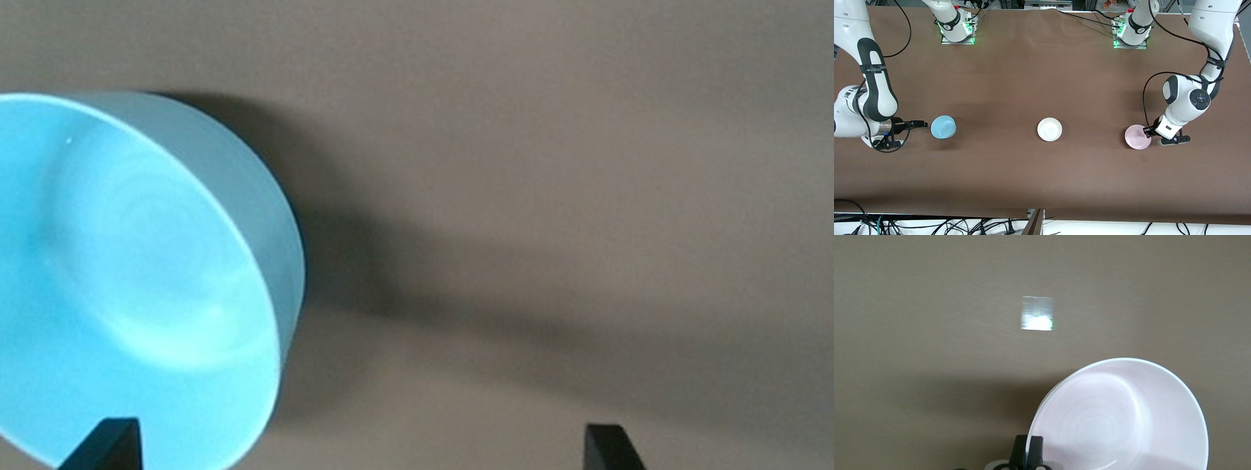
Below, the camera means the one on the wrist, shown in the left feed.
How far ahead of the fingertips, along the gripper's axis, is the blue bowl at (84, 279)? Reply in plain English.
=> 9 centimeters or so.
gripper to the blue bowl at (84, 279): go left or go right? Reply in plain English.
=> Looks like left.
